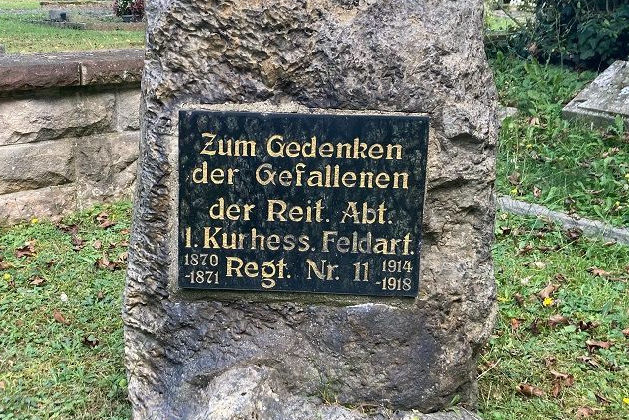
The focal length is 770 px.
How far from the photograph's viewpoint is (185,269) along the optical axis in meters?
2.49

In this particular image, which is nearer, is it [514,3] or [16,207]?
[16,207]

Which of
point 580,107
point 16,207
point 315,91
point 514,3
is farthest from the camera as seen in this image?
point 514,3

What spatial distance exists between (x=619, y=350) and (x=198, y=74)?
219 cm

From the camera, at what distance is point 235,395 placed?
249 centimetres

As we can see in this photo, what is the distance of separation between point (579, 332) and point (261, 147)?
192cm

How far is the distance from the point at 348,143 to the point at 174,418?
1068 millimetres

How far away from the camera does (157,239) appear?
2.49 meters

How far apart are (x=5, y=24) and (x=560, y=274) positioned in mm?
12154

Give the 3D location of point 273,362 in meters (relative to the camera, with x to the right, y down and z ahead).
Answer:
(-0.14, 0.50, 2.57)

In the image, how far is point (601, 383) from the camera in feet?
10.2

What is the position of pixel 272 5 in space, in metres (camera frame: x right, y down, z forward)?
(-0.13, -0.63, 2.34)

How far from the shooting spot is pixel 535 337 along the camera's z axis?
3.49 m

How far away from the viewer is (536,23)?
763 centimetres

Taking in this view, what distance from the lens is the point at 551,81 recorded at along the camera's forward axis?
6.96 m

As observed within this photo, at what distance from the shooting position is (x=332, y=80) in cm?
239

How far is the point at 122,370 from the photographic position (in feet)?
10.0

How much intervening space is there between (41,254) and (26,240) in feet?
0.77

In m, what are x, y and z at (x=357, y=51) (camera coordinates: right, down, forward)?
(0.13, -0.49, 2.37)

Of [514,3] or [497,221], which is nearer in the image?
[497,221]

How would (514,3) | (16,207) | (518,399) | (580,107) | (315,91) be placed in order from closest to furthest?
(315,91)
(518,399)
(16,207)
(580,107)
(514,3)

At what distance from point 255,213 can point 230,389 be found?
0.57 meters

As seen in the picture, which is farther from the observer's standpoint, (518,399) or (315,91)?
(518,399)
